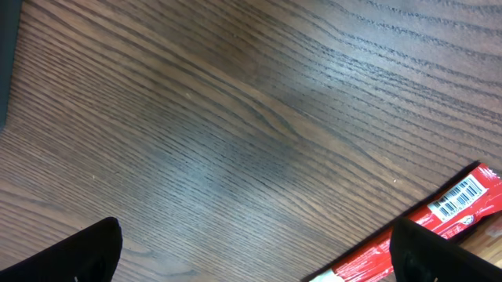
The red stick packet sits 15.9 centimeters from the gripper's fingertips.
